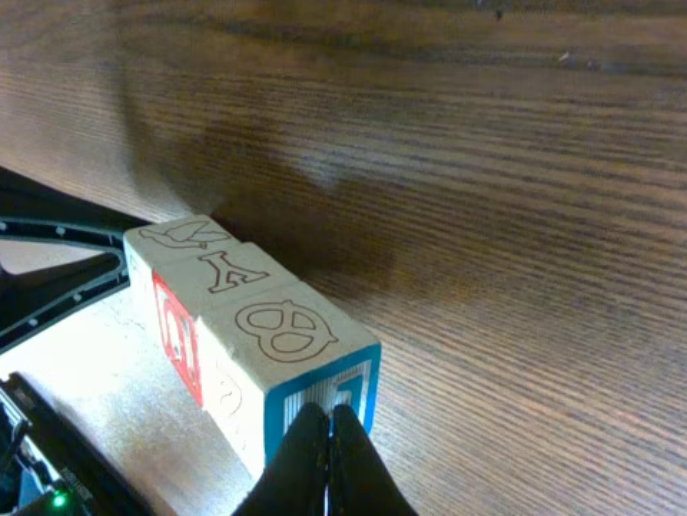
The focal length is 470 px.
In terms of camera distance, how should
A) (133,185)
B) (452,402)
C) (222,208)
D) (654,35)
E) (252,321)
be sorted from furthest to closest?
1. (133,185)
2. (222,208)
3. (452,402)
4. (252,321)
5. (654,35)

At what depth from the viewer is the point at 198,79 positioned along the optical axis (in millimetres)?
143

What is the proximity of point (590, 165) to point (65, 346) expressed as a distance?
35.9 centimetres

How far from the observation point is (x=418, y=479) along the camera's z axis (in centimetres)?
14.3

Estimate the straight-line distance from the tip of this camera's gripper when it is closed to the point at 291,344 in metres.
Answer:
0.018

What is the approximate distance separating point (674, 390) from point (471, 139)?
62 millimetres

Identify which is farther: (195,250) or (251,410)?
(195,250)

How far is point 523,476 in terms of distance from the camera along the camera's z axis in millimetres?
118

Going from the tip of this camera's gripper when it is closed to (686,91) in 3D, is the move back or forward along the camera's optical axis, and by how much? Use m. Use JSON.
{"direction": "back", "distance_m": 0.021}

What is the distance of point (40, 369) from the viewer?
0.403 metres

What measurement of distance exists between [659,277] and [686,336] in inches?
0.46

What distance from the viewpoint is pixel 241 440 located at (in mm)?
98

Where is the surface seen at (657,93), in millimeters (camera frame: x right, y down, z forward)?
(51, -26, 76)

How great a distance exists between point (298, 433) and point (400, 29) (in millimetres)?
83

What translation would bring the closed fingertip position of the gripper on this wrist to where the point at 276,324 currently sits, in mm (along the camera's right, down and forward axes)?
(-10, -20, 7)

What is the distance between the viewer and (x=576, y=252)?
0.092 m

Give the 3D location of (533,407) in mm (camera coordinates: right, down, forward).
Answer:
(44, 35, 110)

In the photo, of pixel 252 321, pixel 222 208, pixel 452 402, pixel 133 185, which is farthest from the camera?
pixel 133 185

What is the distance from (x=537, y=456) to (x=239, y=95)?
0.125 metres

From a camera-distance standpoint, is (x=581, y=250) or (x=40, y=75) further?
(x=40, y=75)

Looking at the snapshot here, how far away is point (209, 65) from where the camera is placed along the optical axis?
0.452 ft

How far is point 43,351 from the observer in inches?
14.75

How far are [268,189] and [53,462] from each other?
1.255 feet

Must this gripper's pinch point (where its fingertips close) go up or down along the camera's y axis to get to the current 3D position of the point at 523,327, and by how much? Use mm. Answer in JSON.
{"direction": "up", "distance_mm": 19}

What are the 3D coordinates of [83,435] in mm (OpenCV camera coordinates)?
(-224, 152, 388)

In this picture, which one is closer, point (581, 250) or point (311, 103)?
point (581, 250)

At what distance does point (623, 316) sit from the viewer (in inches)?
3.59
